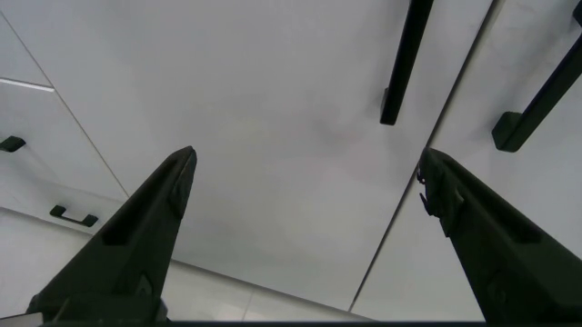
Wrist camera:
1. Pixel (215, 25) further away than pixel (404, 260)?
nope
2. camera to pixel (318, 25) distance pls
198 millimeters
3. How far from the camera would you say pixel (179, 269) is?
652 millimeters
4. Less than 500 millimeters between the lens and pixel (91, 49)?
yep
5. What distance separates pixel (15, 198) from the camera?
677 millimeters
